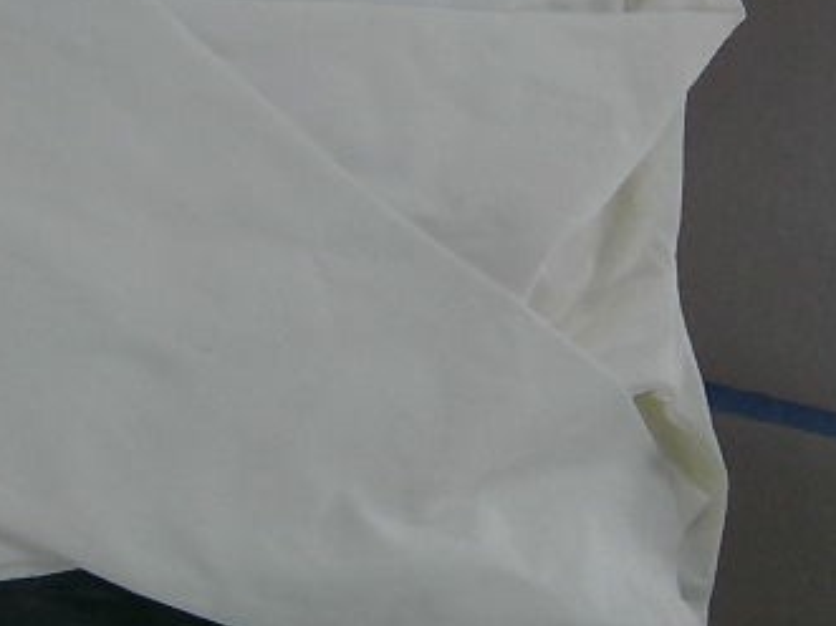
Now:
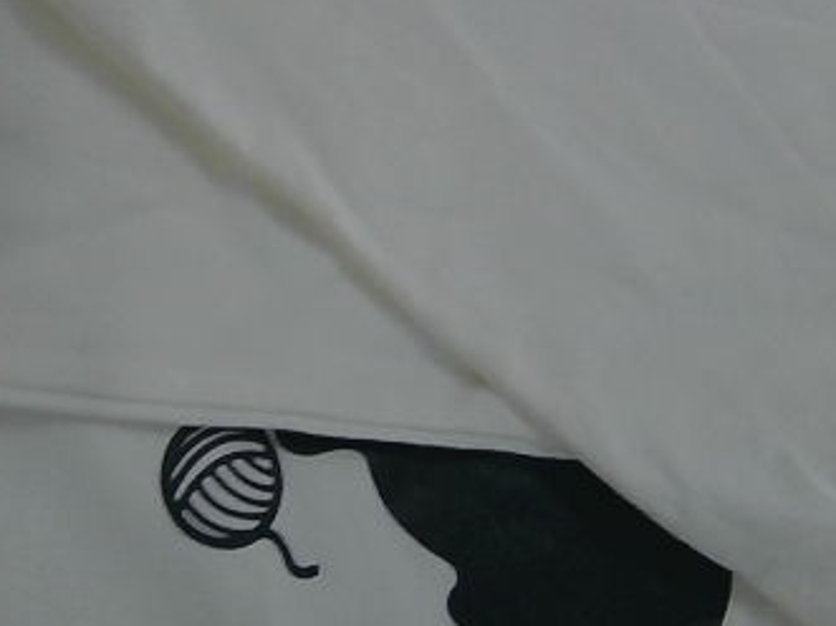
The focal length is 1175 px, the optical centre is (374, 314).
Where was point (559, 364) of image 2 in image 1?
[49, 473]
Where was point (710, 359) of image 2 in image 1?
[247, 420]
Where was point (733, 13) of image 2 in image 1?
[237, 21]
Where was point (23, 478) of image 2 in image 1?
out of view
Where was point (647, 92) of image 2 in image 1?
[132, 135]
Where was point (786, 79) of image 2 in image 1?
[315, 83]
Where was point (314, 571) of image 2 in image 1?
out of view
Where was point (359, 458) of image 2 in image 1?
out of view
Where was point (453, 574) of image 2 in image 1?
out of view
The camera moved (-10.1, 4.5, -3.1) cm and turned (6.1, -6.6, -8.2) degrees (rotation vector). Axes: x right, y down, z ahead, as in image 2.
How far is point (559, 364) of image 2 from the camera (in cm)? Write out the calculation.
Same point in image 1: (49, 473)
Lens distortion: small
Without the rotation = (49, 473) rotated by (-6.1, 6.6, 8.2) degrees = (158, 558)
Disparity in x = 158 - 559 = -401 px
Pixels from centre = 158 - 374 = -216 px
Depth = (focal length * move right - pixels from centre * move ahead) / disparity = (1175 * (-10.1) - (-216) * (-3.1)) / (-401) = (-11867.5 - 669.6) / (-401) = -12537.1 / (-401) = 31.3 cm
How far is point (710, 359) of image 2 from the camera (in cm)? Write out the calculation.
Same point in image 1: (247, 420)
Lens distortion: small
Without the rotation = (247, 420) rotated by (-6.1, 6.6, 8.2) degrees = (359, 537)
Disparity in x = 359 - 710 = -351 px
Pixels from centre = 359 - 374 = -15 px
Depth = (focal length * move right - pixels from centre * move ahead) / disparity = (1175 * (-10.1) - (-15) * (-3.1)) / (-351) = (-11867.5 - 46.5) / (-351) = -11914 / (-351) = 33.9 cm
